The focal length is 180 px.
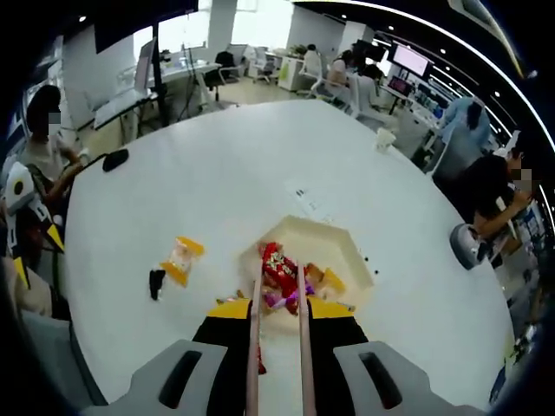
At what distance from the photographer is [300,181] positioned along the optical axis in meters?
0.418

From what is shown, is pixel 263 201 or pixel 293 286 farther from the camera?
pixel 263 201

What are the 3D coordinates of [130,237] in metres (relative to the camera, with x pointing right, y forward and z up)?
(-0.290, 0.266, -0.046)

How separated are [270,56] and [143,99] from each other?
157.33 inches

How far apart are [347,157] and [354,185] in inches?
5.01

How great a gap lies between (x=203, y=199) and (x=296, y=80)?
3680 mm

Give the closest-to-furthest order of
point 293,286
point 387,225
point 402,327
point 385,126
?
point 293,286
point 402,327
point 387,225
point 385,126

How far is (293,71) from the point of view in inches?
107.73

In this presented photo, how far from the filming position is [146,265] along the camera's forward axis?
24.6cm

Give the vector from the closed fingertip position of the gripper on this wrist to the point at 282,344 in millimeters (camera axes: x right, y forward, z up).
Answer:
(-9, 90, -133)

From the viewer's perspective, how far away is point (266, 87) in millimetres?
3149

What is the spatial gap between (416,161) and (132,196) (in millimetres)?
2835

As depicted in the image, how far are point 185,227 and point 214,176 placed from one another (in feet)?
0.461

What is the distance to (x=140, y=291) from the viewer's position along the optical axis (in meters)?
0.217

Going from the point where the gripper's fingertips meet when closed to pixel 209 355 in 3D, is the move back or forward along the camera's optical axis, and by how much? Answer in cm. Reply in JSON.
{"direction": "back", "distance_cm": 8.0}

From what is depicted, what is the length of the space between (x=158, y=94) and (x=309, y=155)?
72.0cm

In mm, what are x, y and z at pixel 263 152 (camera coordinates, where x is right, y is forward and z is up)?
(-46, 466, 165)

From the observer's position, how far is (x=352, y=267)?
29.4 cm

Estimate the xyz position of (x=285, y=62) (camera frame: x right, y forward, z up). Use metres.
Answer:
(0.102, 2.762, 3.043)

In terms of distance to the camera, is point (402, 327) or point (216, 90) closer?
point (402, 327)

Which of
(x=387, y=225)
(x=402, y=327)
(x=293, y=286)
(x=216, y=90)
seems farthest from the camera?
(x=216, y=90)

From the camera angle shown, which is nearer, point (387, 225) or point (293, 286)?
point (293, 286)

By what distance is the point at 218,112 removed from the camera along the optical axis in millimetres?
592

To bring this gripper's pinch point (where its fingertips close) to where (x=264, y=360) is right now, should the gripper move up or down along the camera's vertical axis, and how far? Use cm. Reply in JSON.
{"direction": "down", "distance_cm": 15.1}

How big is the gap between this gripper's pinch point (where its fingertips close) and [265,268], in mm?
27

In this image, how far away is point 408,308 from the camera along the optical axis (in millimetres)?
266

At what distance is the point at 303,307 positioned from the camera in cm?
8.7
